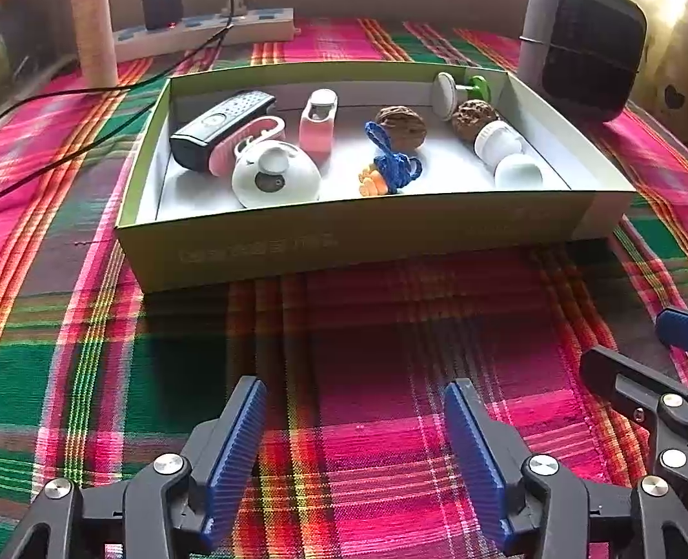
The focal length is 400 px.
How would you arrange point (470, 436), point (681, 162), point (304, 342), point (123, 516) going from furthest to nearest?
point (681, 162) > point (304, 342) > point (470, 436) > point (123, 516)

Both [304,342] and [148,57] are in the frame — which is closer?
[304,342]

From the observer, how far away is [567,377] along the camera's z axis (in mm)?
134

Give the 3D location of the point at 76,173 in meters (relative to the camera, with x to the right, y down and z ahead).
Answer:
(-0.169, -0.067, 0.203)

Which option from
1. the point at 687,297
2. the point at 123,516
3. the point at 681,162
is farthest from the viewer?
the point at 681,162

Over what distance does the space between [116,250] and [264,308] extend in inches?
3.19

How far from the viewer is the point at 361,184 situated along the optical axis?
18.6 cm

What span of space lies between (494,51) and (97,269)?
1.616 ft

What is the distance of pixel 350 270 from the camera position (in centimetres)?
16.1

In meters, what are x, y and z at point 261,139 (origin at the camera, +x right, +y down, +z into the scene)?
(-0.042, -0.071, 0.190)

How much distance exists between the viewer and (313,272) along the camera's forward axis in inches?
6.27

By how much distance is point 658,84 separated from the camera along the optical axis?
1.719ft

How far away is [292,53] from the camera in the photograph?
0.339 meters

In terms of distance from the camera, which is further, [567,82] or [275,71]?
[567,82]

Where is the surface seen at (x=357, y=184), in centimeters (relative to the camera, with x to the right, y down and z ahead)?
(0.7, -4.8, 19.8)

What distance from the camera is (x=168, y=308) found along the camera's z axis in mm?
144

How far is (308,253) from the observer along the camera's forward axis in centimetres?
15.0

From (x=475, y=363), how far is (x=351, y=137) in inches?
6.00

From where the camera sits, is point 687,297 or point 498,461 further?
point 687,297

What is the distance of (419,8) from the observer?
0.497 m

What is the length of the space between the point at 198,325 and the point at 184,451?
0.225 ft

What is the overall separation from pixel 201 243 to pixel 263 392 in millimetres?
57

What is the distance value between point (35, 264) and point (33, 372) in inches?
2.49
